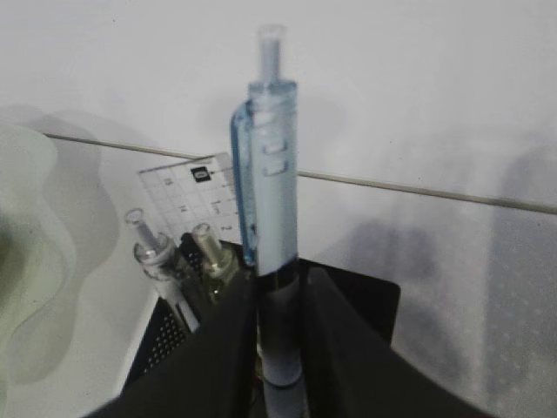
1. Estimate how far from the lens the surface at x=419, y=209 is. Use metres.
0.245
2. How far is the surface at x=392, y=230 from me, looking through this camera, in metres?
0.243
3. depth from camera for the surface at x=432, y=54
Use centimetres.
29.0
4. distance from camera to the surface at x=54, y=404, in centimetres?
23.2
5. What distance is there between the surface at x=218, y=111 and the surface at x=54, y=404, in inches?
7.9
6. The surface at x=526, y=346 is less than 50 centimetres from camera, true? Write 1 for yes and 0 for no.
1
